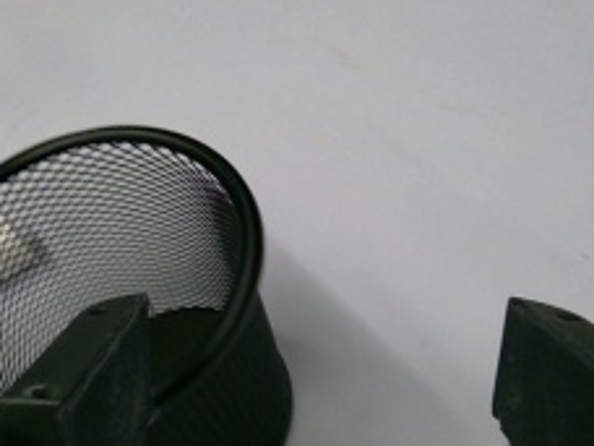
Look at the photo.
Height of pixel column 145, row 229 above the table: 2 inches
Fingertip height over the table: 4 inches
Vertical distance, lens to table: 8 inches
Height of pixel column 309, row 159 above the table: 0 inches
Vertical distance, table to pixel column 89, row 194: 3 inches
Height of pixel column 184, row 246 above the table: 2 inches
